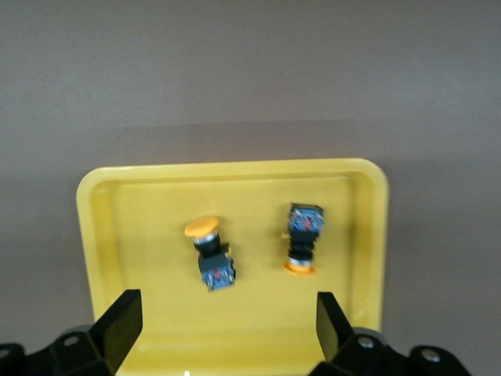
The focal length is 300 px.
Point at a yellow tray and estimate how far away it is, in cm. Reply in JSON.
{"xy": [251, 328], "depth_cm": 38.6}
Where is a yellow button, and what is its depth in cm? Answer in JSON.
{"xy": [202, 226], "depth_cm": 33.2}
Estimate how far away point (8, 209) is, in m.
0.351
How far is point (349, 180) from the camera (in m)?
0.350
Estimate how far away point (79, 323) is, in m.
0.381
